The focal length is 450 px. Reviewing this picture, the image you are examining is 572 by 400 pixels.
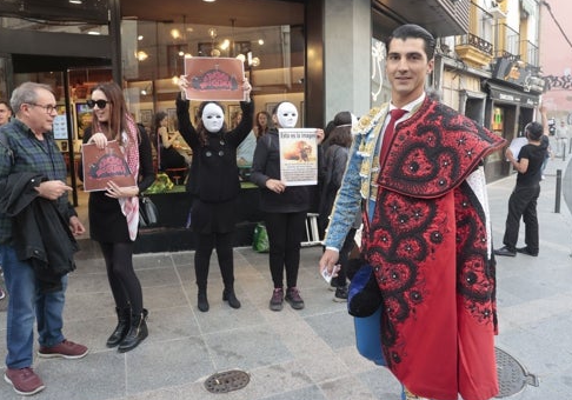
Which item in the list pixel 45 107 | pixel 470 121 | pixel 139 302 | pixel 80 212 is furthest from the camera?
pixel 80 212

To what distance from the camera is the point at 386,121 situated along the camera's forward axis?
2106mm

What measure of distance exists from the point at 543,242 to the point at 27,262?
718 cm

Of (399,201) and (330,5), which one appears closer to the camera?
(399,201)

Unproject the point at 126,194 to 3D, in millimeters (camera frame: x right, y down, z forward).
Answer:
(-1187, -40, 3314)

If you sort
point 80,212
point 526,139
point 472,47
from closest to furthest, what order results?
point 526,139 → point 80,212 → point 472,47

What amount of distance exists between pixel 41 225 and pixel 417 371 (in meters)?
2.43

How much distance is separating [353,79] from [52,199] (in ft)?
17.0

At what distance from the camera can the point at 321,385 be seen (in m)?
3.05

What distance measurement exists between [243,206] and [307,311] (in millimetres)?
2607

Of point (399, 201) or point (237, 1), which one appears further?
point (237, 1)

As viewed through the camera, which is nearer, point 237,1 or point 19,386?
point 19,386

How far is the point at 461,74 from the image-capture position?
42.3 feet

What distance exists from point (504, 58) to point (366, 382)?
15.0 m

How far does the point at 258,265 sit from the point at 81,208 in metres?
4.63

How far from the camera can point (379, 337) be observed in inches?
84.1

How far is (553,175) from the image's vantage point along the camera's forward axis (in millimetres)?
16952

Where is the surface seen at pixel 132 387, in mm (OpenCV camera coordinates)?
(-1034, 1261, 3030)

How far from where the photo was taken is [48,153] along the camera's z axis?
3052 mm

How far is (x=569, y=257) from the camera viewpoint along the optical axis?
251 inches

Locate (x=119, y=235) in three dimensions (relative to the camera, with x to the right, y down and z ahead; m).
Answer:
(-1.29, 0.28, 3.45)

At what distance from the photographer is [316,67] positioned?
6994 millimetres

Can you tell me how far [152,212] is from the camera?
145 inches
